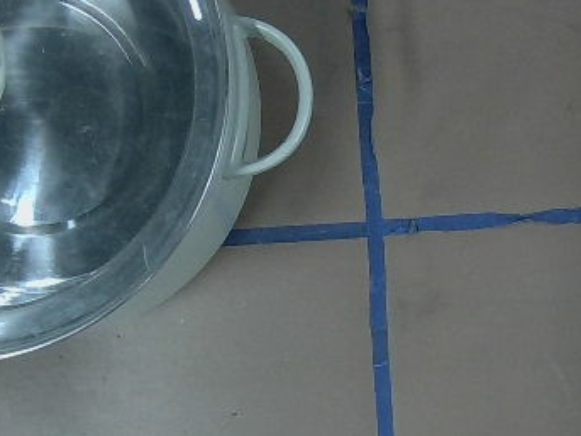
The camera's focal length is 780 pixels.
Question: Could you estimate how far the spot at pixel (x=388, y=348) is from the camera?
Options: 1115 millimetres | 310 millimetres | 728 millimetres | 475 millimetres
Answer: 475 millimetres

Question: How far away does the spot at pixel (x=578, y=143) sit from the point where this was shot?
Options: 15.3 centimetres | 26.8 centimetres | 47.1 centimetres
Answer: 47.1 centimetres

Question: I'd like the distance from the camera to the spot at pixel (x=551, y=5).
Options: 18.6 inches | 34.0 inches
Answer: 18.6 inches

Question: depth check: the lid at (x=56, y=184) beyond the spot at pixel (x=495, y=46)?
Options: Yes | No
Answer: No

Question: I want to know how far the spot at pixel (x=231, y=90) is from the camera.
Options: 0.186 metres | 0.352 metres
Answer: 0.352 metres

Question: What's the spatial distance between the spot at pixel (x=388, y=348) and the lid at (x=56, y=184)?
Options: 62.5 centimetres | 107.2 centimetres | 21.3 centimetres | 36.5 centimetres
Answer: 21.3 centimetres

